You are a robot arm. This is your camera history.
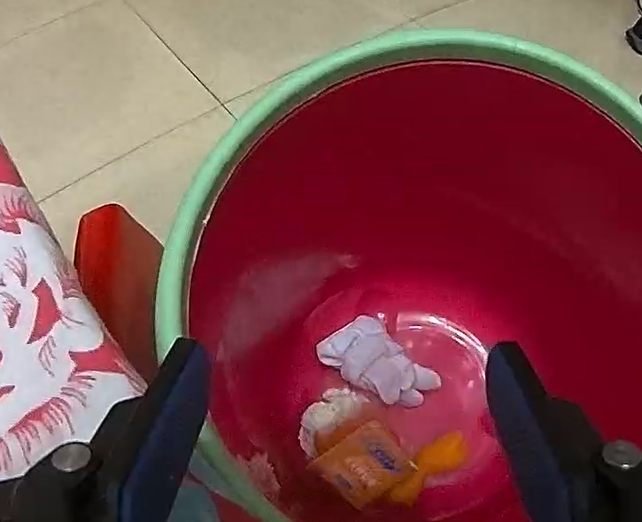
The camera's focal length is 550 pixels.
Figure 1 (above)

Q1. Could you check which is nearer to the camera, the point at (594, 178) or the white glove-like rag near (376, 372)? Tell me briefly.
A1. The point at (594, 178), I think.

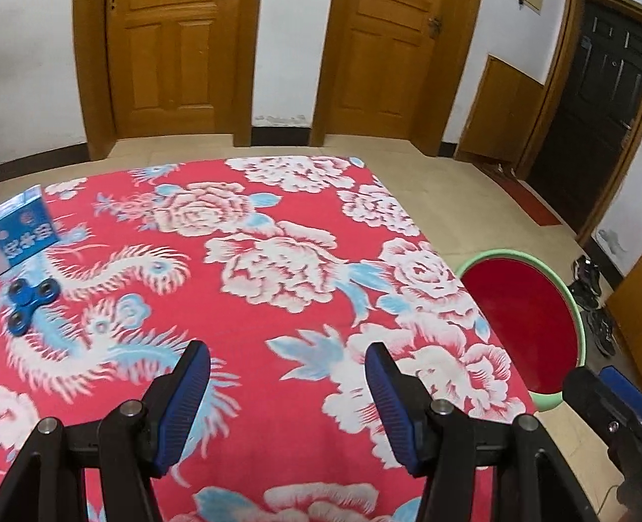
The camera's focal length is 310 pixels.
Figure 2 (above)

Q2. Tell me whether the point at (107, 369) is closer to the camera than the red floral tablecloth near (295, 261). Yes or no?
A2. Yes

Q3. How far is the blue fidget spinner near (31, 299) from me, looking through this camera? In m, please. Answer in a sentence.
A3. It's 0.193 m away.

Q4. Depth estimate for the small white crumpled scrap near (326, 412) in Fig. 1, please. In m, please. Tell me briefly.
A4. Somewhere near 0.366 m.

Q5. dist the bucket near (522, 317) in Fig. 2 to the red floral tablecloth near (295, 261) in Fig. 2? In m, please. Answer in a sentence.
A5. The distance is about 0.421 m.

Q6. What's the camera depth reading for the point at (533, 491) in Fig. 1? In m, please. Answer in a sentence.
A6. The point at (533, 491) in Fig. 1 sits about 0.083 m away.

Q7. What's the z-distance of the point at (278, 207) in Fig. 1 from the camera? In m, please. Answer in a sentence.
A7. The point at (278, 207) in Fig. 1 sits about 0.277 m away.

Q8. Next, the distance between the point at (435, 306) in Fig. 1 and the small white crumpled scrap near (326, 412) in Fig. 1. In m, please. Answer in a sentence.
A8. It comes to 0.125 m.

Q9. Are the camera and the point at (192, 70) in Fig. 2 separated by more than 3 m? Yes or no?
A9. No

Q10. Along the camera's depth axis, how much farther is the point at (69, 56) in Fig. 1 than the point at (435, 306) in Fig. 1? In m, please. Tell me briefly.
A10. 0.585 m, approximately.

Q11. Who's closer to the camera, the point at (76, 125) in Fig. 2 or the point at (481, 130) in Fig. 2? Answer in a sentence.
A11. The nearer one is the point at (76, 125) in Fig. 2.

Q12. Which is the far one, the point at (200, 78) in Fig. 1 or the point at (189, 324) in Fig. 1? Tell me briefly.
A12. The point at (200, 78) in Fig. 1.

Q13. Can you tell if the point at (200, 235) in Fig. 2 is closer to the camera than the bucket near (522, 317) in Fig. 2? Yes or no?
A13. Yes

